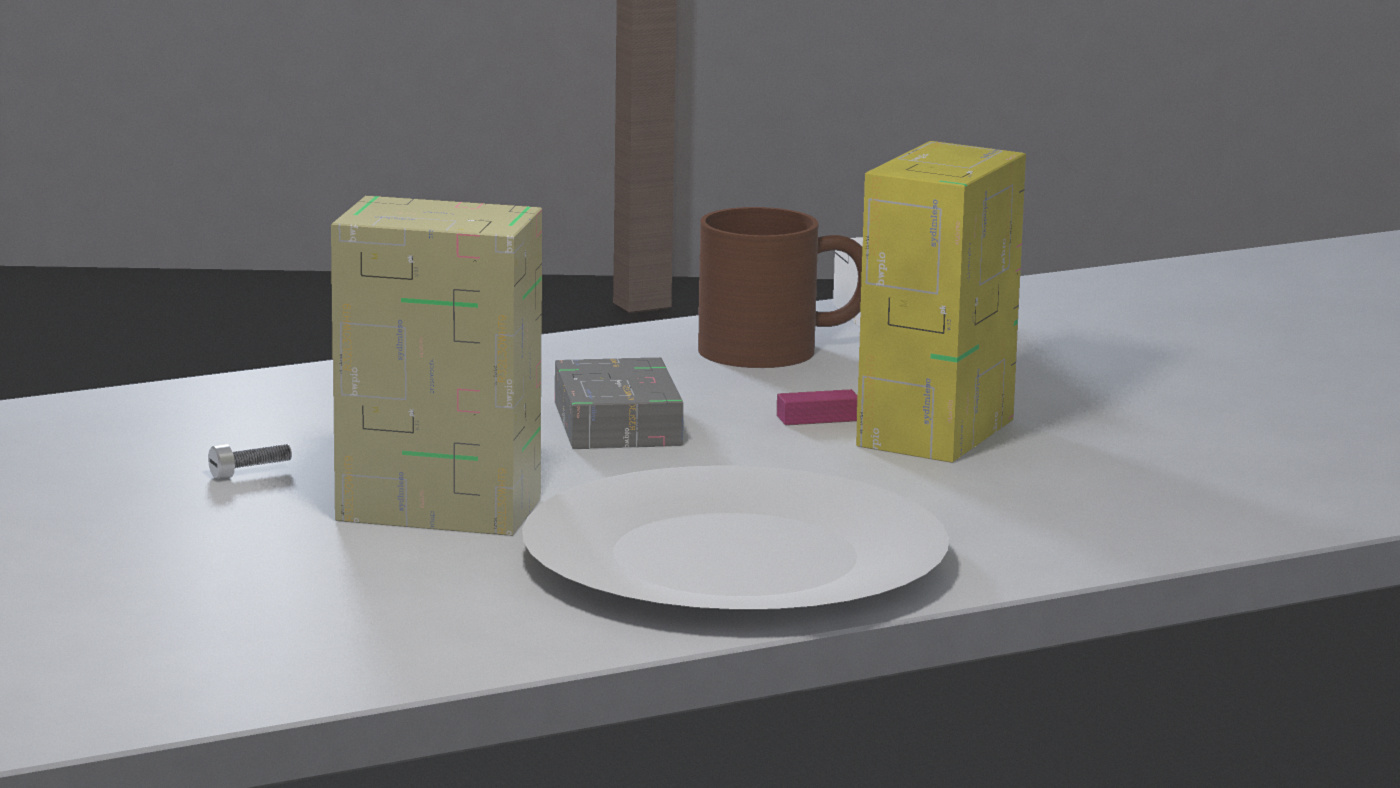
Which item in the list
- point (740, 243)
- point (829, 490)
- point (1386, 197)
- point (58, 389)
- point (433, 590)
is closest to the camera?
point (433, 590)

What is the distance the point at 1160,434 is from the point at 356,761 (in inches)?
24.59

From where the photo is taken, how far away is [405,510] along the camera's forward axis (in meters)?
1.890

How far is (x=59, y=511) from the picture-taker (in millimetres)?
1907

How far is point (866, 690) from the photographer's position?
3586 mm

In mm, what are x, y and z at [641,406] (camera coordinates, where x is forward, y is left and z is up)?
(2024, 34, -7)

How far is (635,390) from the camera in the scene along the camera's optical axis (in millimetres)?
2046

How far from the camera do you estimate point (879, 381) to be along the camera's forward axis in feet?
6.635

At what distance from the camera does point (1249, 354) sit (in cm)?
223.7

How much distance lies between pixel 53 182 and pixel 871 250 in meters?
3.222

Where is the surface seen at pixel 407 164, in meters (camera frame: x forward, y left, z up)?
(5.044, 0.421, 0.330)

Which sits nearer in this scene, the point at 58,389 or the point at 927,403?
the point at 927,403

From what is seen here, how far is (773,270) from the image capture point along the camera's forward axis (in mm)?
2170

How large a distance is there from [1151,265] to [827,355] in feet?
1.083

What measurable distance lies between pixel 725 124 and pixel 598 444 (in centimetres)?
303.2

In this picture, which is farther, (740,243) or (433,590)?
(740,243)

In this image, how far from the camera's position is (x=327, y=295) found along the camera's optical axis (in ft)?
16.290
